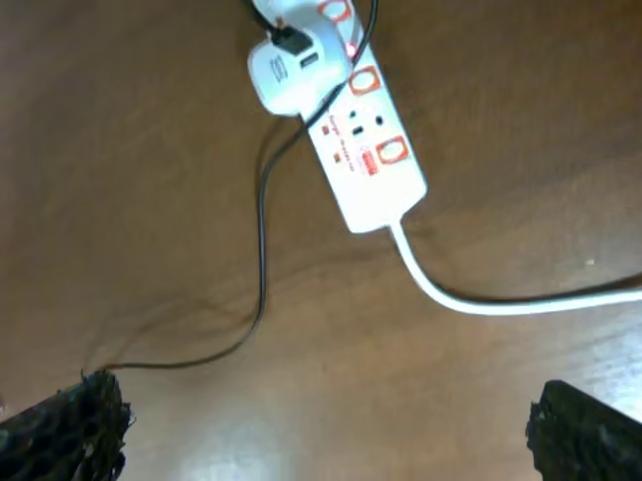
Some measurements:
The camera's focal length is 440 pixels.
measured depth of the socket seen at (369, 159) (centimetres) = 32.0
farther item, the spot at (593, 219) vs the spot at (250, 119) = spot at (250, 119)
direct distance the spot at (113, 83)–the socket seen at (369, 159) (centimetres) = 25.9
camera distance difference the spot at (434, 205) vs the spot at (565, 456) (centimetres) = 25.5
